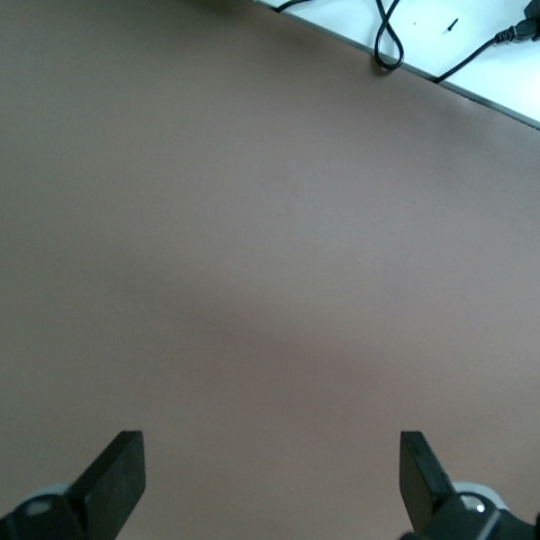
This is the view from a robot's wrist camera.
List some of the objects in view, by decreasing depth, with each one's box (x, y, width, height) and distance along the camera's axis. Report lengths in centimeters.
- black cable: [374, 0, 31, 71], 55.9 cm
- black cable: [433, 19, 105, 65], 54.5 cm

